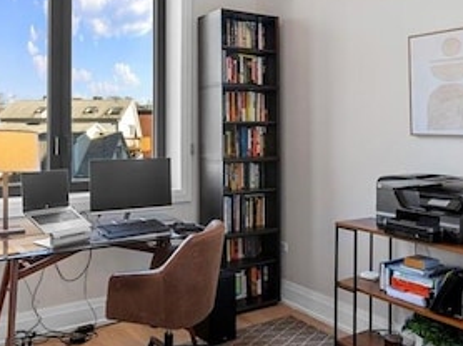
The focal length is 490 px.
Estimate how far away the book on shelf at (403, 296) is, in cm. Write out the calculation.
Edge pixels: (383, 290), (429, 299)
True span ~ 23.6 cm
Span in the image = sqrt((429 - 383)**2 + (299 - 290)**2) = 47 px
Depth = focal length * true span / span in the image = 490 * 23.6 / 47 = 246.0 cm
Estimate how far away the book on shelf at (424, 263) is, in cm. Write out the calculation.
Edge pixels: (404, 258), (439, 266)
True span ~ 18.4 cm
Span in the image = sqrt((439 - 404)**2 + (266 - 258)**2) = 36 px
Depth = focal length * true span / span in the image = 490 * 18.4 / 36 = 250.4 cm
